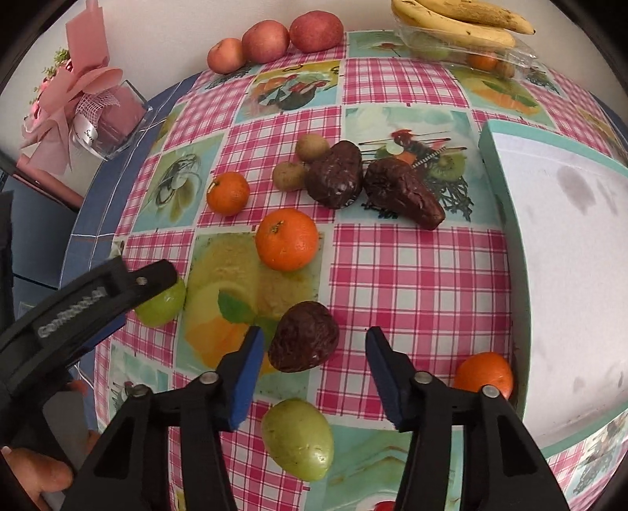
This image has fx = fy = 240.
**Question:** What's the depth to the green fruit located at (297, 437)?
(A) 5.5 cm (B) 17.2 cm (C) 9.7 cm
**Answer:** (C) 9.7 cm

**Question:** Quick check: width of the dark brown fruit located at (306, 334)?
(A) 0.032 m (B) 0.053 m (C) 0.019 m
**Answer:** (A) 0.032 m

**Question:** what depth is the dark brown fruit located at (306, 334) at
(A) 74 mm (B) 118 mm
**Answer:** (B) 118 mm

